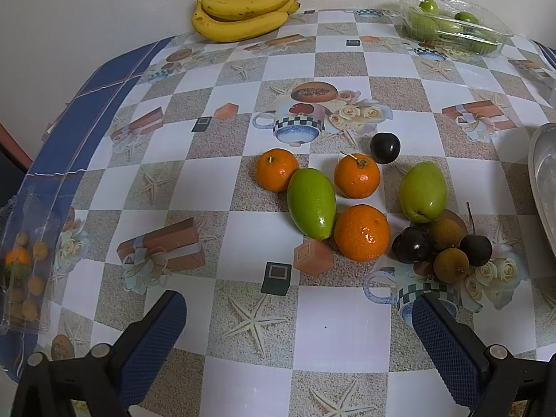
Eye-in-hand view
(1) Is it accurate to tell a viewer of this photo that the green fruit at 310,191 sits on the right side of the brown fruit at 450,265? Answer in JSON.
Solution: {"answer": "no"}
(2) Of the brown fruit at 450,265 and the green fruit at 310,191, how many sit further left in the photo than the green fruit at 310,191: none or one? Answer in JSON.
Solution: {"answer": "none"}
